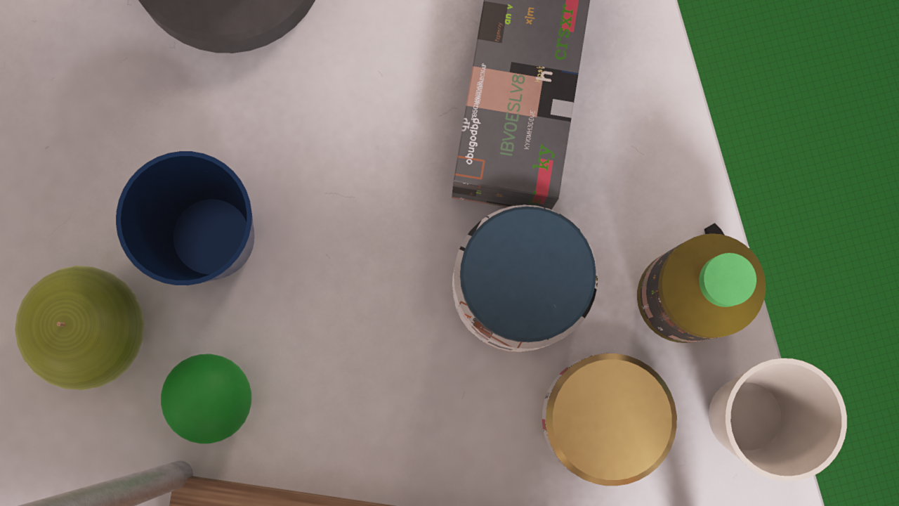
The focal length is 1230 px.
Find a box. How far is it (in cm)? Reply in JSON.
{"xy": [520, 102], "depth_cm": 77.6}
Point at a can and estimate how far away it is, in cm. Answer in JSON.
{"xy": [609, 419], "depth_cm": 79.0}
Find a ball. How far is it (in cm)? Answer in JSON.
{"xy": [206, 398], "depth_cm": 76.6}
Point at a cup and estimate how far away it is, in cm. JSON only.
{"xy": [780, 419], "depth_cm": 82.3}
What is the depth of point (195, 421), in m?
0.768
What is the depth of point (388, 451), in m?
0.821
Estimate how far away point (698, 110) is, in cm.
84.9
